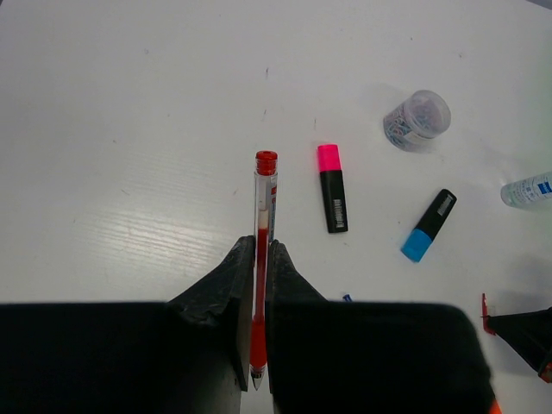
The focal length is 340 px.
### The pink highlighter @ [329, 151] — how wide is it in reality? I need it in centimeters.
2.6

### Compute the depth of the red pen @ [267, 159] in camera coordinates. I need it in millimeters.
121

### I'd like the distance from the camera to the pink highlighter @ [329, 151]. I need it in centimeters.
39.8

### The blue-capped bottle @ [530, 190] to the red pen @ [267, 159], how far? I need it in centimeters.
43.9

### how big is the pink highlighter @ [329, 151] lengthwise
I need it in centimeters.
10.4

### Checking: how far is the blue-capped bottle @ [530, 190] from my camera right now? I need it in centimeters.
42.0

